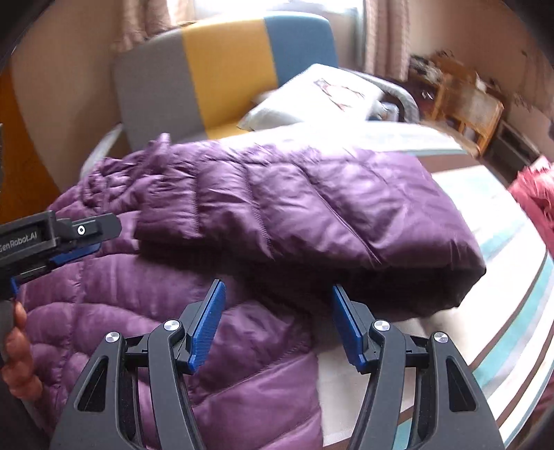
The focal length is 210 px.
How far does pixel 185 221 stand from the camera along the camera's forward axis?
0.131 m

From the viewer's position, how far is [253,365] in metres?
0.101

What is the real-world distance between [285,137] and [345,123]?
0.411 feet

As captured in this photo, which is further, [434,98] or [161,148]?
[434,98]

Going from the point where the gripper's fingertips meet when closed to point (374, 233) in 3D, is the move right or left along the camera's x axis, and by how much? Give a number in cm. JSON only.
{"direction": "right", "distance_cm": 5.0}

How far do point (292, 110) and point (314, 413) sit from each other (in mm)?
613

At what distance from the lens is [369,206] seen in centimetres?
11.4

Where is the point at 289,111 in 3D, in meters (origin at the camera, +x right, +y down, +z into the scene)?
(0.036, -0.334, 0.517)

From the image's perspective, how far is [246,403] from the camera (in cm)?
8.6

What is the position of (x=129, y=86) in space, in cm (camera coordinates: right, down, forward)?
(-63.9, -63.6, 59.3)

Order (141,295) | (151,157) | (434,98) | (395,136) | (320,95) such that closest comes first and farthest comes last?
1. (141,295)
2. (151,157)
3. (395,136)
4. (320,95)
5. (434,98)

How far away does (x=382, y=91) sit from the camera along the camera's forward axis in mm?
642

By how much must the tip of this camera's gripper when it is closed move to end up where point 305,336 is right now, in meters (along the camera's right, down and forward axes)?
(0.015, 0.023, -0.016)

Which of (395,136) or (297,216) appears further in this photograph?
(395,136)

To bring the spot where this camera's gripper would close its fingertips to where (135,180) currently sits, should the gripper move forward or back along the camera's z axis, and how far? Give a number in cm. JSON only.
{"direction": "forward", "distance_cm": 8.9}

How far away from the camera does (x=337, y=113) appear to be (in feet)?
1.712

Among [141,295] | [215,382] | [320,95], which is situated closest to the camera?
[215,382]

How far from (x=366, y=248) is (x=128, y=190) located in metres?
0.255

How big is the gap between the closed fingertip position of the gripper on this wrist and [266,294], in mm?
8

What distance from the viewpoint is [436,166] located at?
244 mm

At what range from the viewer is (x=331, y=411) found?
0.092 metres

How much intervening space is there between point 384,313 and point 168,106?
0.996 metres

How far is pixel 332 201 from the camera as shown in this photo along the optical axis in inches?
4.85

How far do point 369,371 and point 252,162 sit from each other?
0.146m

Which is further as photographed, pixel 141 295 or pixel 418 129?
pixel 418 129

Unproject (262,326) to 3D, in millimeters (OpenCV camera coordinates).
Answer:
(-8, 53, 114)

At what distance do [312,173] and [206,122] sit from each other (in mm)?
878
